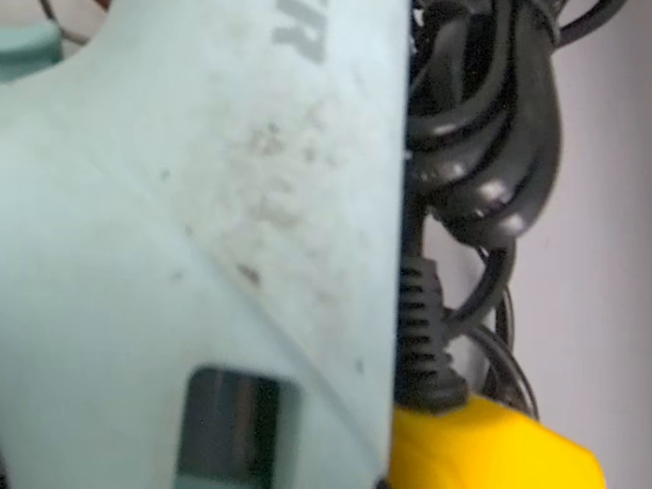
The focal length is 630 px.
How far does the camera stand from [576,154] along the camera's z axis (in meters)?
0.172

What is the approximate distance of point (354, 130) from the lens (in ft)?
0.256

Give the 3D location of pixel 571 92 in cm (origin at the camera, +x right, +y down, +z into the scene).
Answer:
(5.6, -3.6, 17.2)

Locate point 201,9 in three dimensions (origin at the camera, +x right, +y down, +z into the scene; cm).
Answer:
(-1.5, -2.7, 7.3)

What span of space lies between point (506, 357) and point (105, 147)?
0.112 m

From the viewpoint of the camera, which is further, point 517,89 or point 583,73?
point 583,73

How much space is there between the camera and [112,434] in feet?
0.209

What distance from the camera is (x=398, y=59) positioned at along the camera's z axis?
0.283 ft

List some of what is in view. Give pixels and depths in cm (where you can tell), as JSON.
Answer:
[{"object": "mint glue gun", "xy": [117, 192], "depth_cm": 6.3}, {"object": "cord", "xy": [495, 28]}]

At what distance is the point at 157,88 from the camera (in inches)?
2.71

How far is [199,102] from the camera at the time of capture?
70 mm

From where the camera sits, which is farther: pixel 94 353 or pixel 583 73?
pixel 583 73

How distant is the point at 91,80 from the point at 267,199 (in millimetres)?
24

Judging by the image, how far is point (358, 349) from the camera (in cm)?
7.6

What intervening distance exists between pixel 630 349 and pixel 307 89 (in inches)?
4.84

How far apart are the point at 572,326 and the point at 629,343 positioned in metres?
0.011

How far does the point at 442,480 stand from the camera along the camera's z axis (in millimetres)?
114

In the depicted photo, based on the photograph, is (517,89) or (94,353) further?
(517,89)
